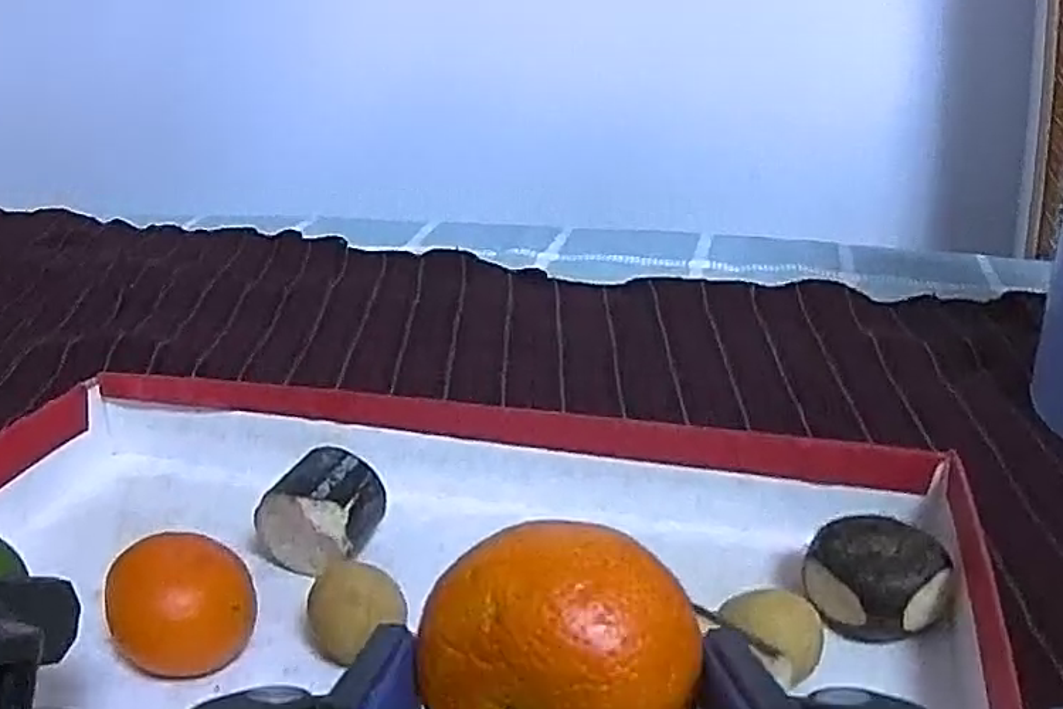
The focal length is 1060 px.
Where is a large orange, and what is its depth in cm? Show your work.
Location: (556, 658)
Opposite edges: (418, 658), (702, 658)
Size in pixels = 702 - 418 = 284 px
Physical size ~ 3.7 cm
Distance = focal length * physical size / size in pixels = 1060 * 3.7 / 284 = 13.8 cm
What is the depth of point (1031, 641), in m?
0.29
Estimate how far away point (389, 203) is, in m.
1.00
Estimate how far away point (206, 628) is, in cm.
27.0
